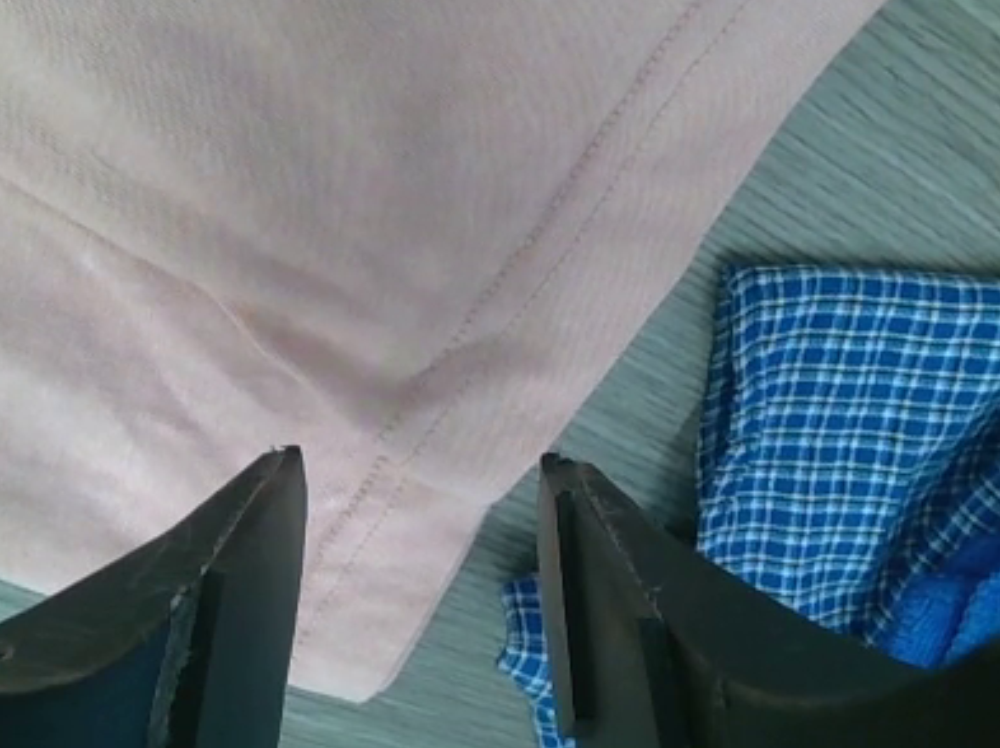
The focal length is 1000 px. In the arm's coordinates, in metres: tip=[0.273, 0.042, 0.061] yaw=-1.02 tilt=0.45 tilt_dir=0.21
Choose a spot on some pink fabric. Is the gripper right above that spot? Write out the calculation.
Pink fabric: pixel (125, 118)
Spot straight below the gripper: (397, 370)
Offset right in the picture ≈ -0.044 m
Offset up in the picture ≈ 0.045 m
Picture right, in the arm's axes = (cos(yaw), sin(yaw)) = (cos(-1.02), sin(-1.02)) = (0.523, -0.852)
Picture up, in the arm's axes = (-sin(yaw), cos(yaw)) = (0.852, 0.523)
Move = offset right * picture right + offset up * picture up = -0.044 * (0.523, -0.852) + 0.045 * (0.852, 0.523) = (0.015, 0.061) m
Target = tip + move = (0.273, 0.042) + (0.015, 0.061) = (0.288, 0.103) m
Length of the move = sqrt(0.015^2 + 0.061^2) = 0.063 m
Lined up (within 0.02 m)? 0.063 >= 0.02, so no
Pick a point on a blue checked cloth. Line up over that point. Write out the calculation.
Blue checked cloth: pixel (894, 421)
Spot straight below the gripper: (397, 370)
Offset right in the picture ≈ 0.104 m
Offset up in the picture ≈ -0.020 m
Picture right, in the arm's axes = (cos(yaw), sin(yaw)) = (cos(-1.02), sin(-1.02)) = (0.523, -0.852)
Picture up, in the arm's axes = (-sin(yaw), cos(yaw)) = (0.852, 0.523)
Move = offset right * picture right + offset up * picture up = 0.104 * (0.523, -0.852) + (-0.020) * (0.852, 0.523) = (0.037, -0.099) m
Target = tip + move = (0.273, 0.042) + (0.037, -0.099) = (0.310, -0.057) m
Length of the move = sqrt(0.037^2 + (-0.099)^2) = 0.106 m
Already lined up (within 0.02 m)? 0.106 >= 0.02, so no
